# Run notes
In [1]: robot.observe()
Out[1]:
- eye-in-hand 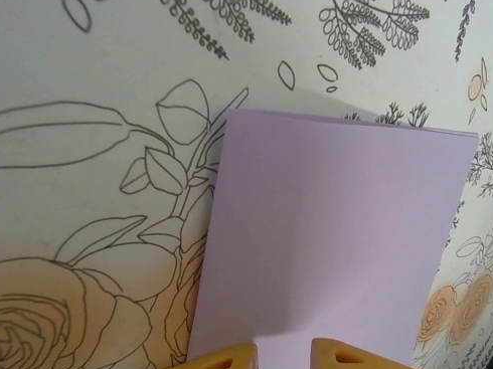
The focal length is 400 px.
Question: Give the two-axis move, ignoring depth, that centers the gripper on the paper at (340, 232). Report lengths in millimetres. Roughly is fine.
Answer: right by 14; up by 26

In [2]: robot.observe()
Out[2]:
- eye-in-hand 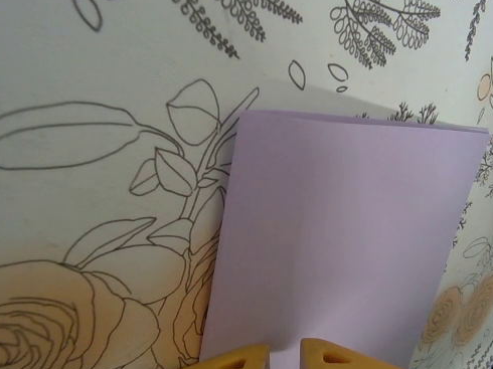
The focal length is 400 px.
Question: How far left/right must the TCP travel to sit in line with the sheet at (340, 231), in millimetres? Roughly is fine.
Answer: right by 13

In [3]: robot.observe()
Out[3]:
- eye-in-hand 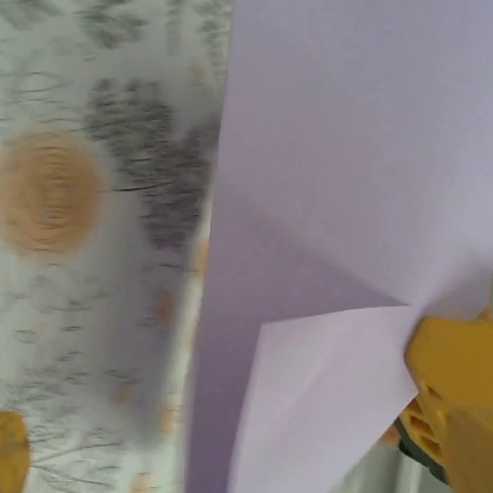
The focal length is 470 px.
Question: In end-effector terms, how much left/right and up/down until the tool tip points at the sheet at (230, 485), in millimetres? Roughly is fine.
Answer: left by 1; down by 25

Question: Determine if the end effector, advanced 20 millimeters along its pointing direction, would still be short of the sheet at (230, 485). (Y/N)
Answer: N

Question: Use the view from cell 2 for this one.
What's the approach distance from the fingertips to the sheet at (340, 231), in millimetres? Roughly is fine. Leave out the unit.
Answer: 12

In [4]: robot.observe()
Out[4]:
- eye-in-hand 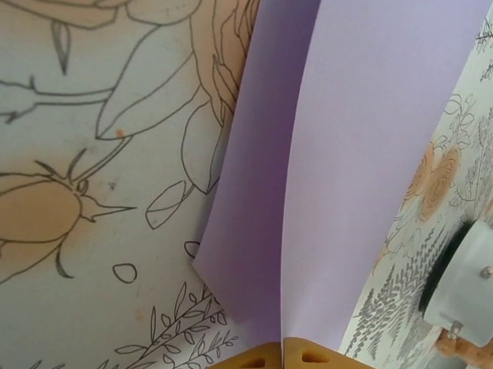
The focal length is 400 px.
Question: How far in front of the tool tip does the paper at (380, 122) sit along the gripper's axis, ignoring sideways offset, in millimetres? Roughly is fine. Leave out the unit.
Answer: 49

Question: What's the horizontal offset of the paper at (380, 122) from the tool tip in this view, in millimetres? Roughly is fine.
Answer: right by 29

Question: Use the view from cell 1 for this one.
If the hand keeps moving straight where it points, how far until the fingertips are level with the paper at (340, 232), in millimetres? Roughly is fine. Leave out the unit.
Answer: 14

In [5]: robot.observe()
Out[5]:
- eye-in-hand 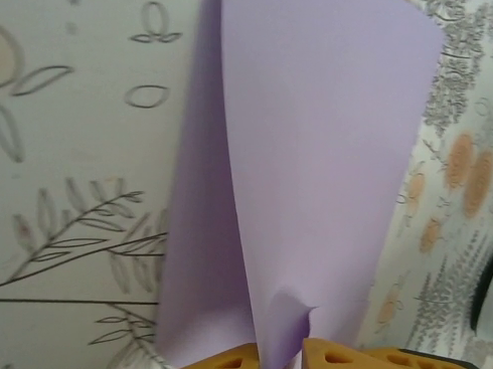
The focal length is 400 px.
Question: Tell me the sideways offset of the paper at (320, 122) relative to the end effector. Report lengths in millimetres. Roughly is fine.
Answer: right by 11

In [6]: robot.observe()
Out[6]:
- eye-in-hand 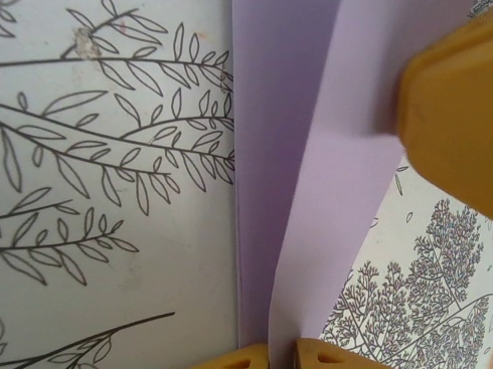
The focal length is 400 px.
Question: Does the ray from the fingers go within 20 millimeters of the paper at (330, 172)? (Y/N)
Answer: N

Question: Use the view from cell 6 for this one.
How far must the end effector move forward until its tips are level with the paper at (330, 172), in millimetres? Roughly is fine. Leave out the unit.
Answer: 8

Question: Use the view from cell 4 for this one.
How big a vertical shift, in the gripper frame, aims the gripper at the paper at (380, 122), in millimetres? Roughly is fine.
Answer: up by 45

